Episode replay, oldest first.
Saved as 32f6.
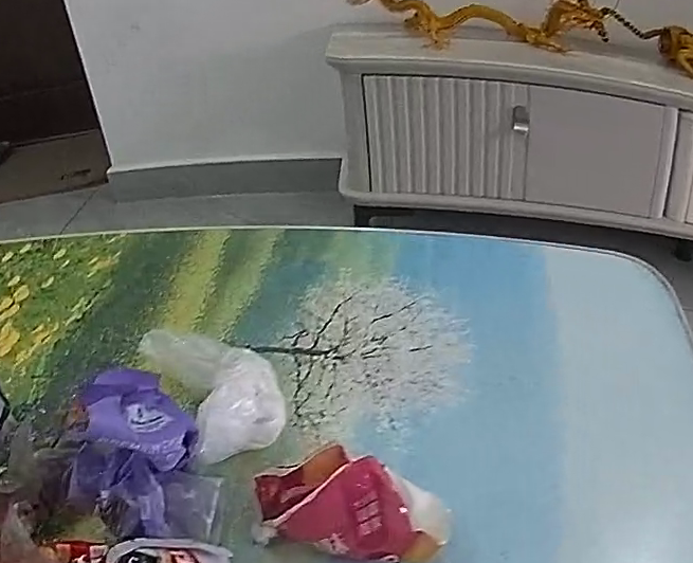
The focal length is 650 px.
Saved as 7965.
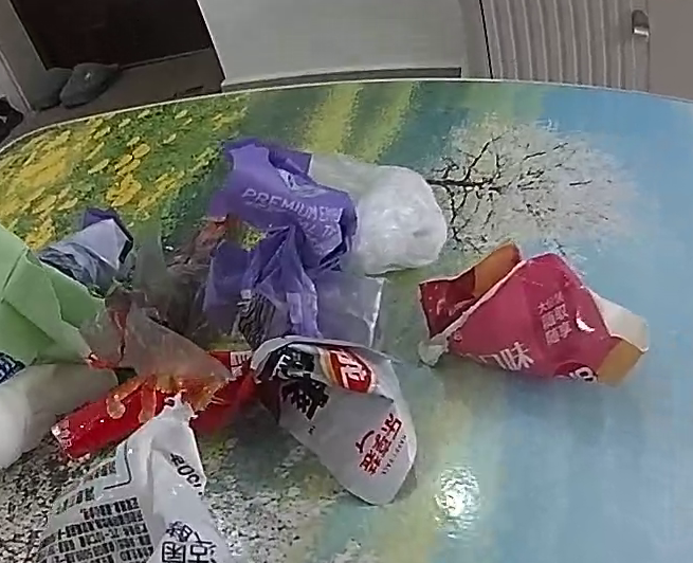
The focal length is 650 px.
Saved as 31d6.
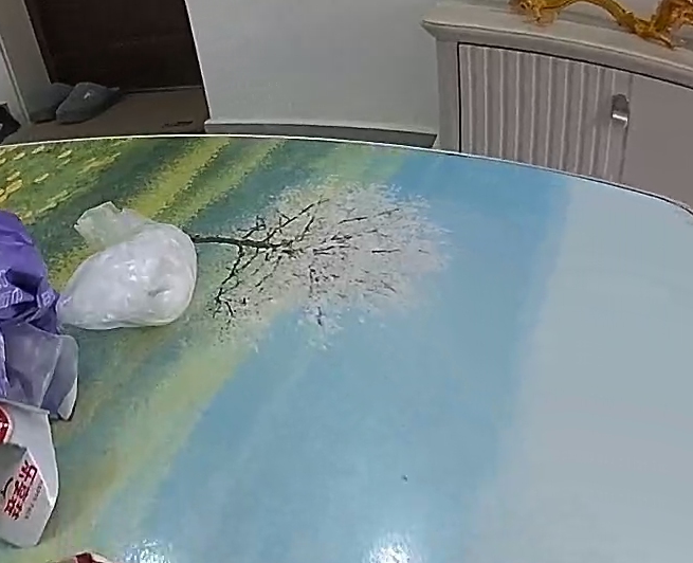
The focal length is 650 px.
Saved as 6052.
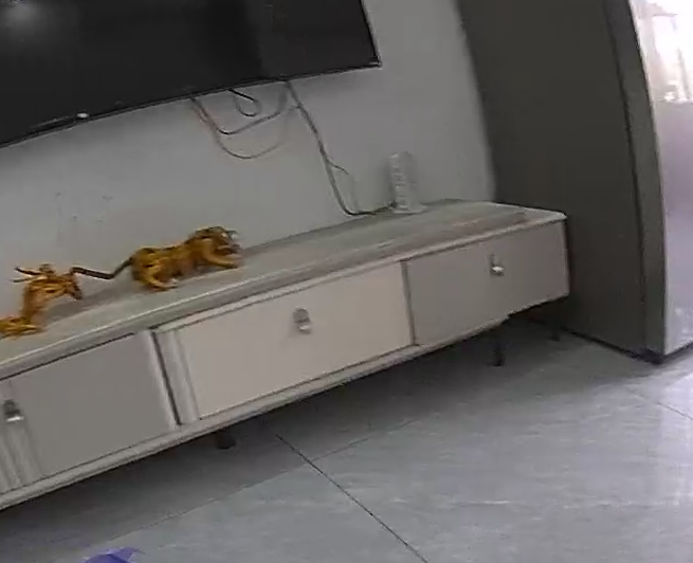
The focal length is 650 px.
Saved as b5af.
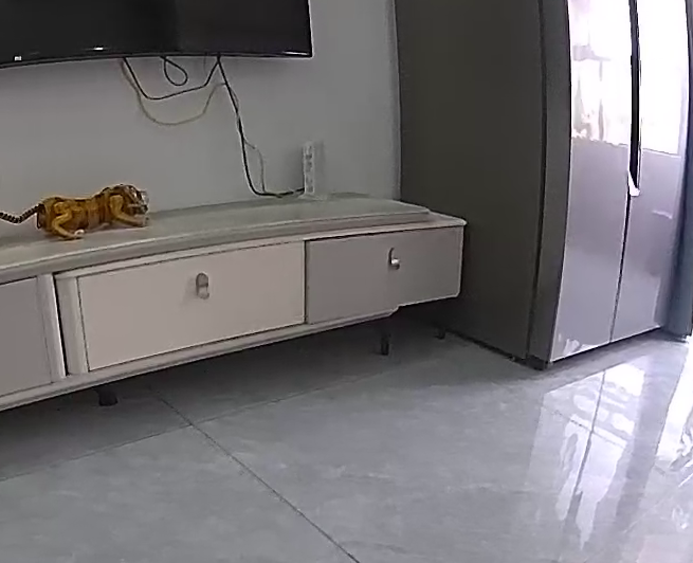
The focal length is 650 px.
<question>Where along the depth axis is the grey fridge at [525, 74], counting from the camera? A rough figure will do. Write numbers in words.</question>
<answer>one hundred seventy-one centimetres</answer>
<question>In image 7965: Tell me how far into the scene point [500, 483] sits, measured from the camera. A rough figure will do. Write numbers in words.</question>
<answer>eighteen centimetres</answer>
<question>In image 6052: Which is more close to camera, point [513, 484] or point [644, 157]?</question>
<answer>point [513, 484]</answer>
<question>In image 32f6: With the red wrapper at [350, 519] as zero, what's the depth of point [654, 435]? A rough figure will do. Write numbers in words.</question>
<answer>six centimetres</answer>
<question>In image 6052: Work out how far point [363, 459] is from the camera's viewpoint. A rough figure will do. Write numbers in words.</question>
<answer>one hundred thirty-seven centimetres</answer>
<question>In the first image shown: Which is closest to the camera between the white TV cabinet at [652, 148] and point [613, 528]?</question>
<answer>point [613, 528]</answer>
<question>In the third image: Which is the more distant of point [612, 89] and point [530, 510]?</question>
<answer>point [612, 89]</answer>
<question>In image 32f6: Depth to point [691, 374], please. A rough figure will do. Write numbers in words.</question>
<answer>thirty-two centimetres</answer>
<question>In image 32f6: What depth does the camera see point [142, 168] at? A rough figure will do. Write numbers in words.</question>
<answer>one hundred fifty-eight centimetres</answer>
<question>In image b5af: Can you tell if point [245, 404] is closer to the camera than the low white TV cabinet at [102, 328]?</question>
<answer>nope</answer>
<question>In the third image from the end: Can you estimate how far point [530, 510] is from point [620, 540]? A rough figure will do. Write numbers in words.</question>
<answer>three centimetres</answer>
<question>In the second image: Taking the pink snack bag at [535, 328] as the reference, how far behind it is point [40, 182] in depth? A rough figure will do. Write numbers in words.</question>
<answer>twenty-one centimetres</answer>
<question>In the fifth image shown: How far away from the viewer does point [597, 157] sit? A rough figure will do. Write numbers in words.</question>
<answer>one hundred seventy-six centimetres</answer>
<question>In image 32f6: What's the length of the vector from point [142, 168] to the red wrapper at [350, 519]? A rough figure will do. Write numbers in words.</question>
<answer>one hundred forty-nine centimetres</answer>
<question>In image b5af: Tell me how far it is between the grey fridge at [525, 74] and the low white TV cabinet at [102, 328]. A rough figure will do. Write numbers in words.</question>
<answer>one hundred twenty-nine centimetres</answer>
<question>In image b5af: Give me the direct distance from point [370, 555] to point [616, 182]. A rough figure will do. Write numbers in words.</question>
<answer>one hundred forty centimetres</answer>
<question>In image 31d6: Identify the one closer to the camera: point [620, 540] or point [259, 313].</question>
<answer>point [620, 540]</answer>
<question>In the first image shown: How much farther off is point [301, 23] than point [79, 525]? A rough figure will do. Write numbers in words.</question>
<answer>one hundred eleven centimetres</answer>
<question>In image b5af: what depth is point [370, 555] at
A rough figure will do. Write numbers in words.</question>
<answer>ninety-nine centimetres</answer>
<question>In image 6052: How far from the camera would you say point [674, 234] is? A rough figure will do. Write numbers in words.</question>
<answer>one hundred fifty-eight centimetres</answer>
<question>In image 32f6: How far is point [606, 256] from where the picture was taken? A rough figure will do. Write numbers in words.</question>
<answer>forty-one centimetres</answer>
